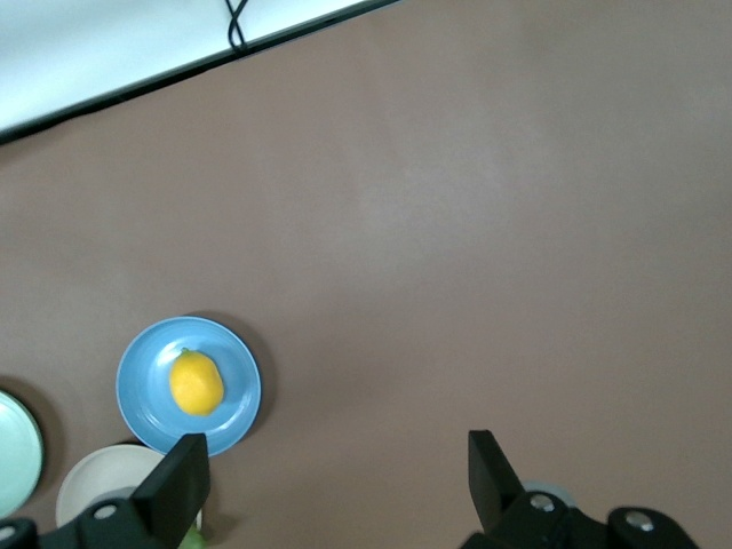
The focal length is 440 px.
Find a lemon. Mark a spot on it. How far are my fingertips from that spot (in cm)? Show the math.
Where the fingertips would meet: at (339, 437), depth ≈ 16.4 cm
Lemon: at (196, 380), depth ≈ 56.3 cm
Forward = object depth − fingertip depth = 56.3 − 16.4 = 39.9 cm
Right of the fingertips ≈ -20.9 cm
Down from the fingertips ≈ 7.3 cm
Straight-line distance = √(forward² + right² + down²) = √(39.9² + (-20.9)² + 7.3²) = 45.6 cm
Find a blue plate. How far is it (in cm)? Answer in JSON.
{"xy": [146, 402], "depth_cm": 61.8}
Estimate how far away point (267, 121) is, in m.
0.61
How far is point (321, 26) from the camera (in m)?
0.61
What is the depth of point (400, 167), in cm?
60.9
